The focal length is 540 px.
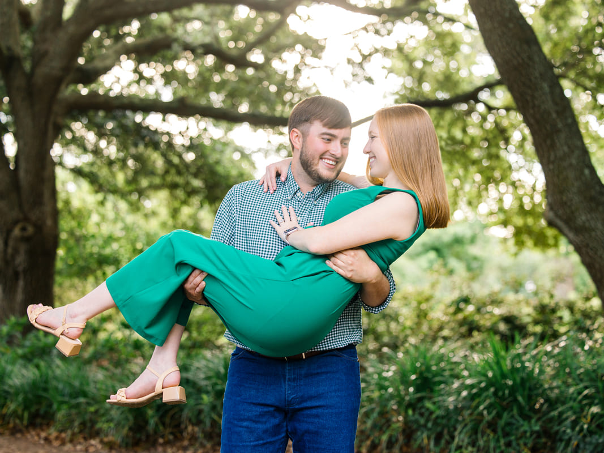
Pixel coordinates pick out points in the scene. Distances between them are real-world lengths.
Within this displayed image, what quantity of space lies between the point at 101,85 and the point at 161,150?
2.02 metres

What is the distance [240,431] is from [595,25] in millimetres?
6815

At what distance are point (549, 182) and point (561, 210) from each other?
0.28m

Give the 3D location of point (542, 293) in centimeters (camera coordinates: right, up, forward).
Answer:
(358, -100, 797)

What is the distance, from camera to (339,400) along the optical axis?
2.20 meters

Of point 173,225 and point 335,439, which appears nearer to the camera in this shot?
point 335,439

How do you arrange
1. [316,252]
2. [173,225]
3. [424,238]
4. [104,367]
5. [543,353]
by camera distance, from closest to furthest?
[316,252] < [543,353] < [104,367] < [173,225] < [424,238]

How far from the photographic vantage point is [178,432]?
4.78 meters

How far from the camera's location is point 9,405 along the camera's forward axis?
200 inches

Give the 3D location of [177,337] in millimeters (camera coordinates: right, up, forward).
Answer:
(-540, -480, 2328)

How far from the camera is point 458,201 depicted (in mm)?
9462

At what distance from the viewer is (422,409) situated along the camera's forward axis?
4.25 metres

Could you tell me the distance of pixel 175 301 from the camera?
2.24 meters

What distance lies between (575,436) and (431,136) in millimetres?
2591

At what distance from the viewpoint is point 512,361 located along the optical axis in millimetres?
4136

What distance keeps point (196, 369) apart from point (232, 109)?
4.12 meters

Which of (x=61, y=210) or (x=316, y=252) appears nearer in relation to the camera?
(x=316, y=252)

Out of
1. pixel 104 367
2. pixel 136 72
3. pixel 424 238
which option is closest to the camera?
pixel 104 367

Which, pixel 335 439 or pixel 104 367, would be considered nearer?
pixel 335 439

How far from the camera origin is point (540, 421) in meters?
3.86

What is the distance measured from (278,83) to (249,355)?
22.0 feet

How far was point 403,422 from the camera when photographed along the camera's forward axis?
13.9 feet

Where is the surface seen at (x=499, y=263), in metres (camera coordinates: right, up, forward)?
(10.44, -1.96, 28.32)
